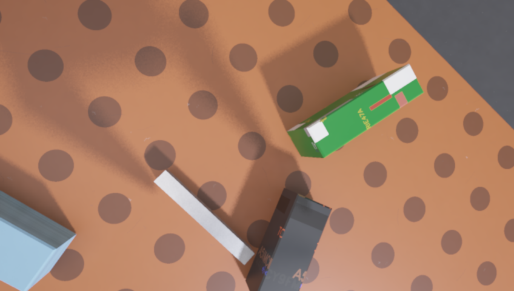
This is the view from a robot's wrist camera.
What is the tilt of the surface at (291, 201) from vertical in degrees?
1
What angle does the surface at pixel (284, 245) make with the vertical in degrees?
90
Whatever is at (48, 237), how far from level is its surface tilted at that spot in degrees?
90
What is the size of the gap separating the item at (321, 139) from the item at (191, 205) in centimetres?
6.0
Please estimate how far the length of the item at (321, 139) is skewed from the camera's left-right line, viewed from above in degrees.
31
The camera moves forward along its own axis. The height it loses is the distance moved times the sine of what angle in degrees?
78
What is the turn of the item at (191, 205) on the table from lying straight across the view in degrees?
44
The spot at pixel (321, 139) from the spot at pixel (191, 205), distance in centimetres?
7.6
